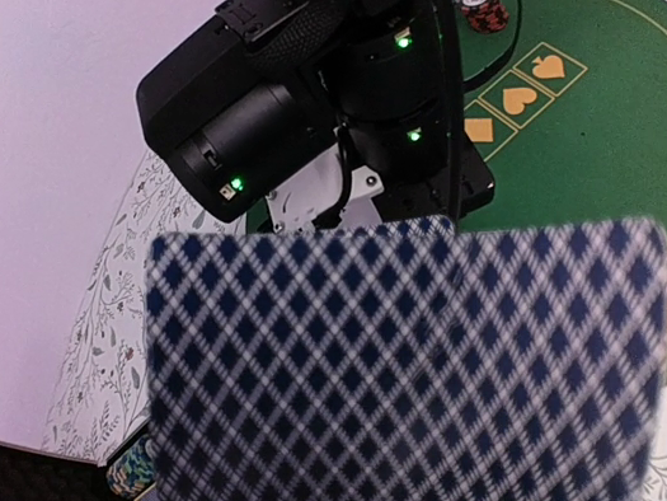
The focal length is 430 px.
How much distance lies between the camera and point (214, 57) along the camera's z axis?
0.437 feet

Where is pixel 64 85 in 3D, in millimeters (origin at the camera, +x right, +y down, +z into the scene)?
(-387, -229, 506)

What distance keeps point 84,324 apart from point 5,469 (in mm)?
295

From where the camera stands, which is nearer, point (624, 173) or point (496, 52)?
point (624, 173)

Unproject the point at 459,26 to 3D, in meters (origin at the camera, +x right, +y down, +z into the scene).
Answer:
(0.129, -0.230, 0.391)

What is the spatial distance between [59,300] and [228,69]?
566 millimetres

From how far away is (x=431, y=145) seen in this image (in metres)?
0.21

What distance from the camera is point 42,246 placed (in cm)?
51.9

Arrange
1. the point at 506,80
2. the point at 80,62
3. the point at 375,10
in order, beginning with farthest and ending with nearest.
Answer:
the point at 80,62, the point at 506,80, the point at 375,10

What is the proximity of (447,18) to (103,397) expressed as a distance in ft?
1.76

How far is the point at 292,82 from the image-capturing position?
0.470 feet

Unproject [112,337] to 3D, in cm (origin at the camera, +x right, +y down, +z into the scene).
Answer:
(-28.2, 11.4, 49.9)

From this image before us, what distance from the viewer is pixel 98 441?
0.45 m

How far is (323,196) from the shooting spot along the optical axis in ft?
0.79

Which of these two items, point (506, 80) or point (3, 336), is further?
point (3, 336)

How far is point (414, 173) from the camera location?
225 millimetres

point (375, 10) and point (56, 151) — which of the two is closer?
point (375, 10)

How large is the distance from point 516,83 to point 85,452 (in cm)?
63.3

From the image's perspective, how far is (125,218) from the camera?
587mm

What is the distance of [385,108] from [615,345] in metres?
0.15

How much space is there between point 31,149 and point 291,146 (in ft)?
1.73

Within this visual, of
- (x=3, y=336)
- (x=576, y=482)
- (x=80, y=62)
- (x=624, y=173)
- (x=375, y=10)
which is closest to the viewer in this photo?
(x=576, y=482)

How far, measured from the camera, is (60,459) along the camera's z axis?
335 millimetres
